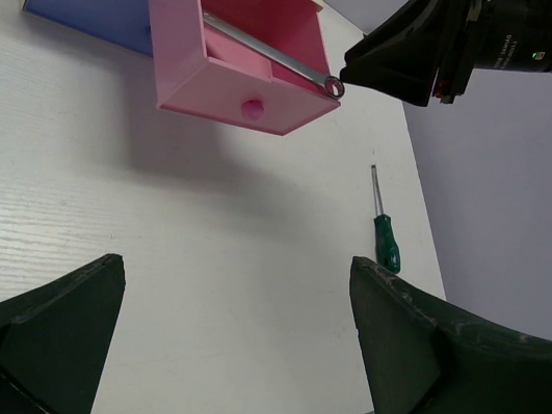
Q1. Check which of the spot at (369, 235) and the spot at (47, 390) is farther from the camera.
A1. the spot at (369, 235)

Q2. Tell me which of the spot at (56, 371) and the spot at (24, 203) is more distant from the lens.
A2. the spot at (24, 203)

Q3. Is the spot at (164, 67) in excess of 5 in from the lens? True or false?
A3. true

